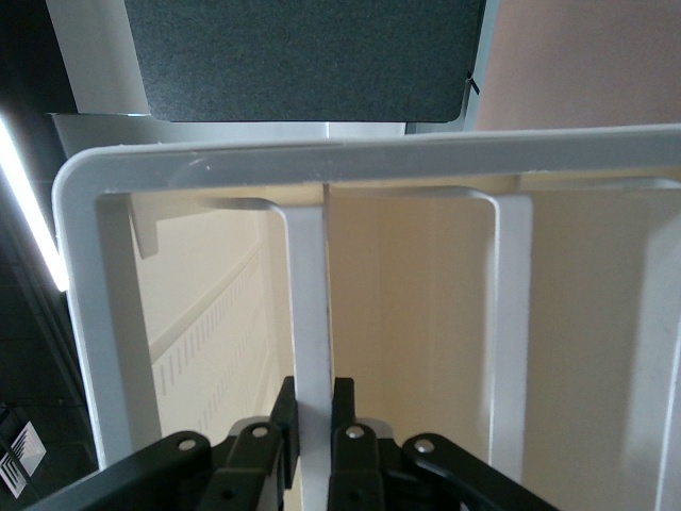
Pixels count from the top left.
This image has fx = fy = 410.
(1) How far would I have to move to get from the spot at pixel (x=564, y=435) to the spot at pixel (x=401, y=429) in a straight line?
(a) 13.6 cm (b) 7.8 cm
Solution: a
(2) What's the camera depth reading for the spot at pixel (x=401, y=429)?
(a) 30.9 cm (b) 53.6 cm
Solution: a
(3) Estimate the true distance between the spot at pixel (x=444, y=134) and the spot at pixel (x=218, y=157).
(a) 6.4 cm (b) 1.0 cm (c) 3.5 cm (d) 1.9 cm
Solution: a
